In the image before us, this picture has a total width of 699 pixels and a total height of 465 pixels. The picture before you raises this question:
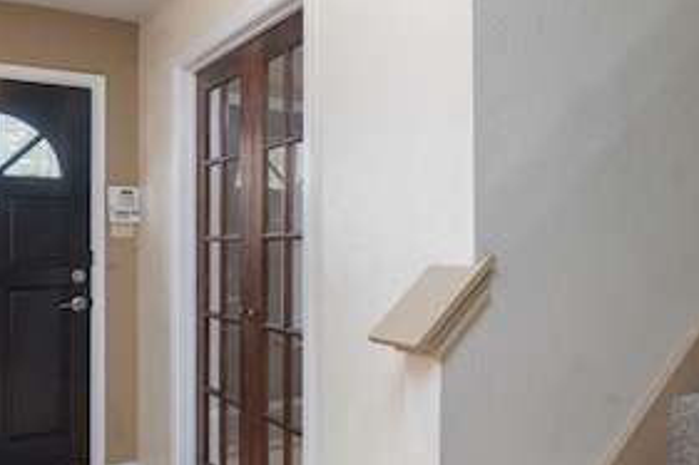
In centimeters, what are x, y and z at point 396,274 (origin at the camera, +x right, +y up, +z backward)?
(12, -11, -184)

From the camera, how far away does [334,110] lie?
82.3 inches

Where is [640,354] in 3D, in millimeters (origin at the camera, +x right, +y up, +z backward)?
(776, -327, -1854)

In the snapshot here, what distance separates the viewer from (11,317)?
11.2ft

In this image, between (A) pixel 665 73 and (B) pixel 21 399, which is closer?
(A) pixel 665 73

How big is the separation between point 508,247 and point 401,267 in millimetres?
320

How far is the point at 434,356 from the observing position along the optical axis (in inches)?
60.5

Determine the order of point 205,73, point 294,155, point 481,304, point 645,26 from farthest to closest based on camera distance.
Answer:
point 205,73 > point 294,155 > point 645,26 > point 481,304

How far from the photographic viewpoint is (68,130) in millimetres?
3582

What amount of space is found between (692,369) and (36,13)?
3.34 meters

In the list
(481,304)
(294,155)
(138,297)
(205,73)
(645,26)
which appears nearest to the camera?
(481,304)

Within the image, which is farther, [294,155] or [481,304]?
[294,155]

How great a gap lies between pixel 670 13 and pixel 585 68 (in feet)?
1.25

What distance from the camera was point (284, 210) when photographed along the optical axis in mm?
2527

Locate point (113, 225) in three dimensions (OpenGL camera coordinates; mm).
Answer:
(-1245, 35, -3667)

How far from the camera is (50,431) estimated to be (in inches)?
138

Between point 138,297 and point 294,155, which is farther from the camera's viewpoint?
point 138,297

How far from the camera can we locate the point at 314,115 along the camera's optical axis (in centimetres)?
218

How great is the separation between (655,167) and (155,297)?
8.09ft

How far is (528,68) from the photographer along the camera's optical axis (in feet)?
5.38

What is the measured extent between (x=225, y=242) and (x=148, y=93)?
1.13 m

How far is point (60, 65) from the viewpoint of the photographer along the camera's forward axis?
11.7ft

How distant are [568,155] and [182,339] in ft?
6.85
